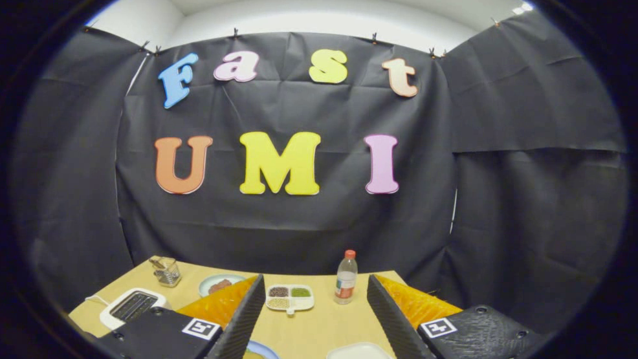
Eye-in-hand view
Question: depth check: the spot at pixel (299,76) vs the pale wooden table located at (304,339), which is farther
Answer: the spot at pixel (299,76)

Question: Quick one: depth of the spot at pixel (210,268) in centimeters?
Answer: 72.8 cm

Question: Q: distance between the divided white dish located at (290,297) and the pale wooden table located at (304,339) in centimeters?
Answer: 20.6 cm

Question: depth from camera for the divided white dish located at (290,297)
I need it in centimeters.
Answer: 58.1 cm

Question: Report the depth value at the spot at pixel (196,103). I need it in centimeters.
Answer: 84.3 cm

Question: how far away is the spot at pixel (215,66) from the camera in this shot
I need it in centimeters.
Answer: 84.2 cm

